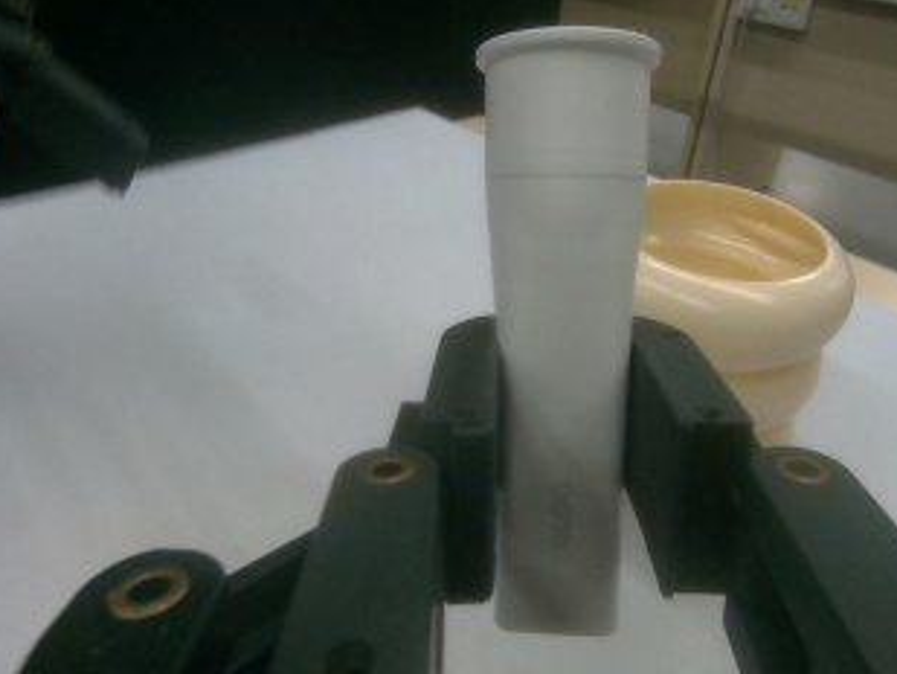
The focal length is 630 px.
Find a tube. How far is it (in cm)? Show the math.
Location: (564, 326)
Edge pixels: (567, 27), (567, 631)
Apparent size = 631 - 27 = 604 px
Actual size ≈ 8.5 cm
Depth = focal length * actual size / apparent size = 630 * 8.5 / 604 = 8.9 cm
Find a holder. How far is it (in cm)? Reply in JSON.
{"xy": [744, 286], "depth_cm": 20.4}
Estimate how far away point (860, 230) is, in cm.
164.9
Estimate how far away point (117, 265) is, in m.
0.364
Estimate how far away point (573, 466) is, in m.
0.091
